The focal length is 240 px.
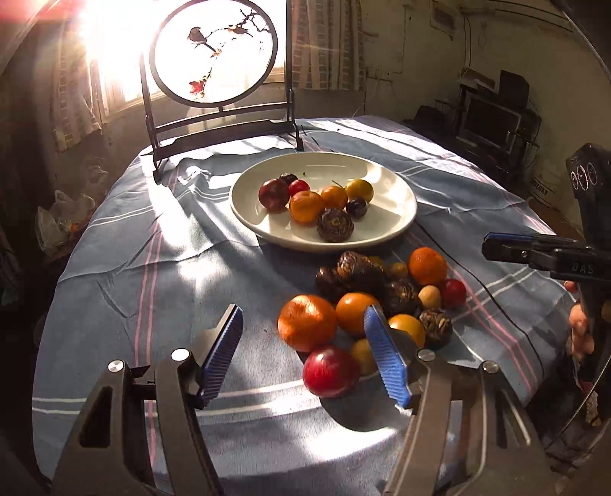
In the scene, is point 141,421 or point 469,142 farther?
point 469,142

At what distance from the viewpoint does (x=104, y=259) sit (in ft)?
0.799

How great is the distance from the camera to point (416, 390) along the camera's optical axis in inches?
2.38

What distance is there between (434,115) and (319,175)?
123.8 centimetres

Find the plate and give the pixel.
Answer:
(397, 229)

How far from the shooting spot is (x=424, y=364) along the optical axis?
0.221ft

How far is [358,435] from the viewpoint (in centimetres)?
11.9

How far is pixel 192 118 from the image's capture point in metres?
0.440

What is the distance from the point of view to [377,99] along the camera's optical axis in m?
1.180

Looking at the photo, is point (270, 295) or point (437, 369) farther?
point (270, 295)

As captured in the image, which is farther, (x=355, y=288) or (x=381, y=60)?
(x=381, y=60)

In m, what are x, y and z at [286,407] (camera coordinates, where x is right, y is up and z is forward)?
(-0.012, -0.113, 0.142)

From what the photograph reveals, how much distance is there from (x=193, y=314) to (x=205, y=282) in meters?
0.039

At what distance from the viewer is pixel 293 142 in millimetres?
565

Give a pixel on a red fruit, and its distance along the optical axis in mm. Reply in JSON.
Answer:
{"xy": [331, 370], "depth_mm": 135}

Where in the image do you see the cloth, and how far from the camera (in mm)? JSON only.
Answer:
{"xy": [153, 267], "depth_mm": 242}

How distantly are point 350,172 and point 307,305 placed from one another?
0.960ft

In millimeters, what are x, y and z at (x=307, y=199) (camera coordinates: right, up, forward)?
(6, 61, 276)

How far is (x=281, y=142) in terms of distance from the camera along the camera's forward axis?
0.572 metres

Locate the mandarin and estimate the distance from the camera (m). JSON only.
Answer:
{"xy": [306, 207], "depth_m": 0.275}

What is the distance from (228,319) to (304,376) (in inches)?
2.93
